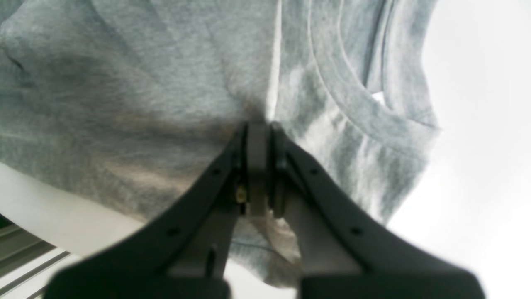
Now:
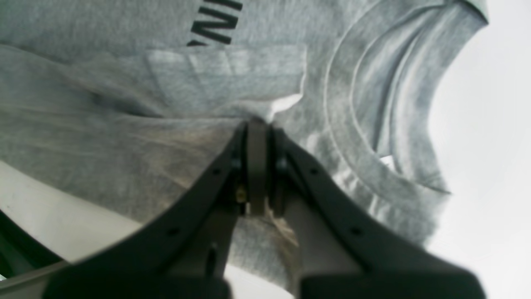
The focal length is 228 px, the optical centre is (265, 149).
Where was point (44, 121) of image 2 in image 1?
out of view
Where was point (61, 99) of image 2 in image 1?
out of view
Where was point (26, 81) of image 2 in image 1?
out of view
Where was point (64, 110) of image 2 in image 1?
out of view
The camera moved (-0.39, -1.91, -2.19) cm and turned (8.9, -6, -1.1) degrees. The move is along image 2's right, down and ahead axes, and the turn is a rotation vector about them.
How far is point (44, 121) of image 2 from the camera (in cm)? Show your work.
Same point in image 1: out of view, so can't triangulate
Depth by eye ≈ 13.2 cm
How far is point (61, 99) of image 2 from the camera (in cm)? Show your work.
Same point in image 1: out of view, so can't triangulate
Depth by eye ≈ 13.6 cm
